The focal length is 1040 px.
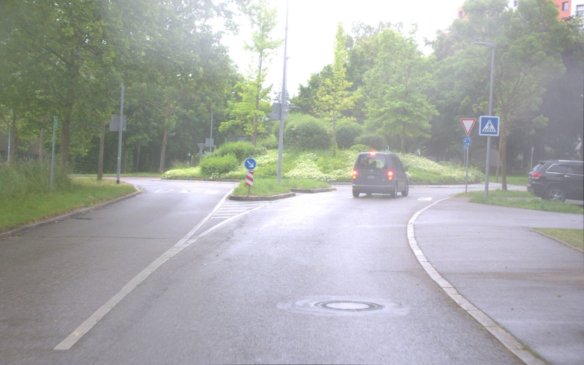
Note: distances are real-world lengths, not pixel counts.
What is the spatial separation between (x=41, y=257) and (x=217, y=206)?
56.7 ft

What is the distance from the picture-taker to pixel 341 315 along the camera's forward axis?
34.9ft

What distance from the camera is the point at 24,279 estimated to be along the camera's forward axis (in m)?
13.2

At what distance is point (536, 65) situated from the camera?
4469 centimetres

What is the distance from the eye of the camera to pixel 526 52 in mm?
44966

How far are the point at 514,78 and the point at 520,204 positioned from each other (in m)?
4.84

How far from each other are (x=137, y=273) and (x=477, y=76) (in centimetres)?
3357

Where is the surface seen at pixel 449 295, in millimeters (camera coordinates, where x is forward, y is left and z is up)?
(12339, -1881, -1374)

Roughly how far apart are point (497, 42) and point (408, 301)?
116ft

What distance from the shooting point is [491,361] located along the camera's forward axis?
27.2 feet

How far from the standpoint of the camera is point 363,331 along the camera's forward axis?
966 centimetres

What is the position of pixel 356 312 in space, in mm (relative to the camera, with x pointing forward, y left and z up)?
(10893, -697, -1388)

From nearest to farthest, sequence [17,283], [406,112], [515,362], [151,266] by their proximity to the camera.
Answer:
1. [515,362]
2. [17,283]
3. [151,266]
4. [406,112]

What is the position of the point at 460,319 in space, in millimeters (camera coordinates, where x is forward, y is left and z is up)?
(10430, -1710, -1395)

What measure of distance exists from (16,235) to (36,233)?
91 centimetres

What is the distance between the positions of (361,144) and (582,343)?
5807cm

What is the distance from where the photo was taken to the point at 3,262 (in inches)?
602

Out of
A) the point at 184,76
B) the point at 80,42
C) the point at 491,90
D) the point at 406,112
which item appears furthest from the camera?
the point at 406,112

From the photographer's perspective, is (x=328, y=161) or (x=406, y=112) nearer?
(x=328, y=161)

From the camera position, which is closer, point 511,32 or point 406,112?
point 511,32

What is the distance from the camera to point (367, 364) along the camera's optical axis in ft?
26.5

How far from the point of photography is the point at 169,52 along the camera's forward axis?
35.2 metres

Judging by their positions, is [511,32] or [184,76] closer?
[184,76]
